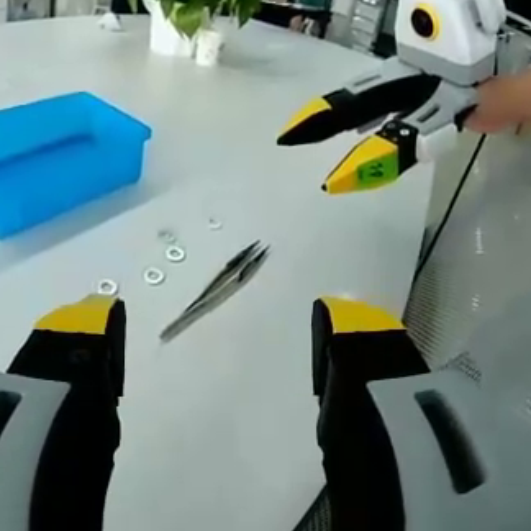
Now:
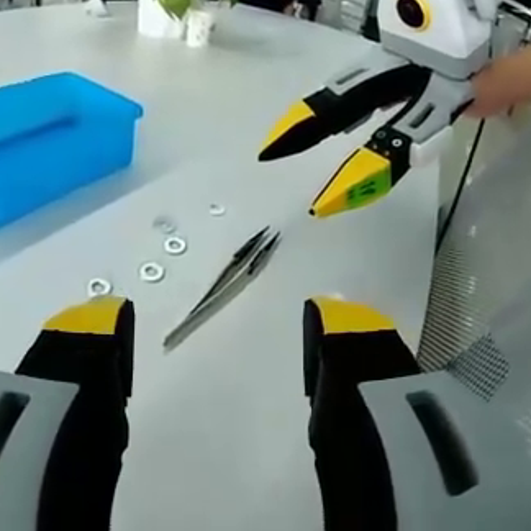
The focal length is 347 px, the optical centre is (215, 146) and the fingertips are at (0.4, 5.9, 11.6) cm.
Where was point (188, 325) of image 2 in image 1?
[183, 321]
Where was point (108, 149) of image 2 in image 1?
[119, 167]
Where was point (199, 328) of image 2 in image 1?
[193, 324]
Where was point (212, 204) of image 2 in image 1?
[210, 218]
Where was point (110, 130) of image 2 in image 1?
[121, 149]
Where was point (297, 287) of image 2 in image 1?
[283, 295]
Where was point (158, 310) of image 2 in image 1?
[156, 310]
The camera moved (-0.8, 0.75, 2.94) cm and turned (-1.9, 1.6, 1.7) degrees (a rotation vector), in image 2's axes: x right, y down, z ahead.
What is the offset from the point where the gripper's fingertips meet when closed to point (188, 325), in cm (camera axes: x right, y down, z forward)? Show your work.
In image 1: (183, 321)
Lens distortion: too large to triangulate
Depth by eye ≈ 17.2 cm
Right of the camera ≈ -1.5 cm
Down from the camera ≈ 9.8 cm
From the fingertips = (right, down, depth) - fingertips = (-1.5, 9.8, 17.2) - (0.4, 5.9, 11.6) = (-1.9, 3.9, 5.6) cm
If I closed now, would that point be between the fingertips? no
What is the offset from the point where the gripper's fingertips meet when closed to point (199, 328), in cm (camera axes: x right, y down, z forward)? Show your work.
In image 1: (193, 324)
Lens distortion: too large to triangulate
Depth by eye ≈ 17.2 cm
Right of the camera ≈ -0.9 cm
Down from the camera ≈ 10.0 cm
From the fingertips = (right, down, depth) - fingertips = (-0.9, 10.0, 17.2) - (0.4, 5.9, 11.6) = (-1.3, 4.1, 5.6) cm
If I closed now, would that point be between the fingertips? no
